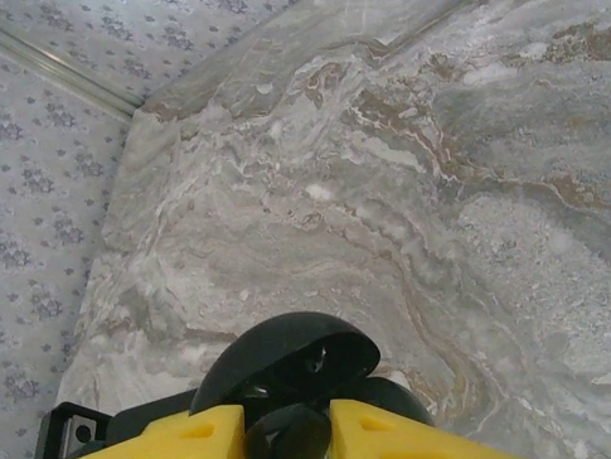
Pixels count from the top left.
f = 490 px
Query: Compare the depth of the spot at pixel column 436, row 71 and the spot at pixel column 413, row 425; which is closer to the camera?
Result: spot at pixel column 413, row 425
Query: So how far away from us is the spot at pixel column 376, row 401 in this picture (mm)? Roughly is fine. Digits only.
Result: 110
Query: Compute the depth of the spot at pixel column 102, row 351 in camera coordinates. Use mm. Roughly is fine. Digits only.
Result: 592
Query: How much more remote from the camera is the spot at pixel column 145, row 76 than the spot at pixel column 440, row 354 (mm)? Roughly is fine. Digits only.
Result: 466
